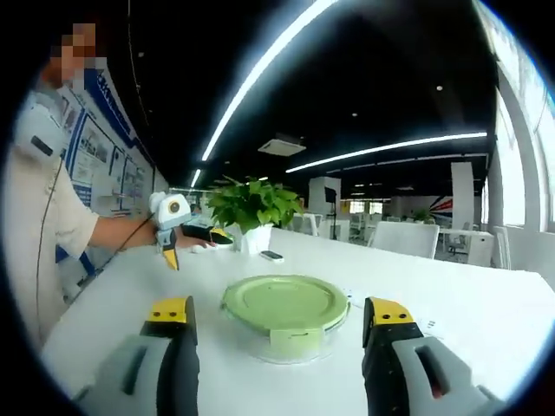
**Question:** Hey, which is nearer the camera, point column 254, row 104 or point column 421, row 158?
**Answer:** Point column 254, row 104.

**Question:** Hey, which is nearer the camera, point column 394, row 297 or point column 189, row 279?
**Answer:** Point column 394, row 297.

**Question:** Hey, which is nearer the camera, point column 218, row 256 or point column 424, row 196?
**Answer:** Point column 218, row 256.

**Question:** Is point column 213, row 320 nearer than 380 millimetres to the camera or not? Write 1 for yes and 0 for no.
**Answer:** 1

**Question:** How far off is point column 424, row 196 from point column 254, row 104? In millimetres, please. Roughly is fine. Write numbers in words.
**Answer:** Five thousand twenty-one millimetres.

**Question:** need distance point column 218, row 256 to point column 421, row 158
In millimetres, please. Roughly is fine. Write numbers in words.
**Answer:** Five thousand two hundred seventy-nine millimetres.

